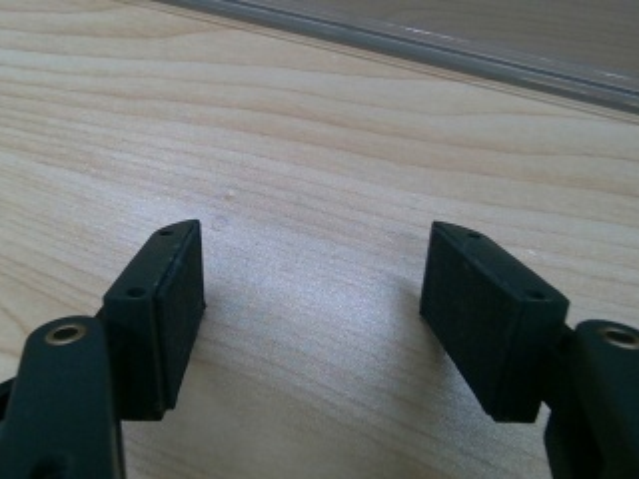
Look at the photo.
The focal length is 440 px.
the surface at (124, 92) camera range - 14 cm.
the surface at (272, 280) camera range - 12 cm.
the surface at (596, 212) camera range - 14 cm.
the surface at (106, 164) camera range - 13 cm.
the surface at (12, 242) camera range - 11 cm.
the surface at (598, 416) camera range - 6 cm.
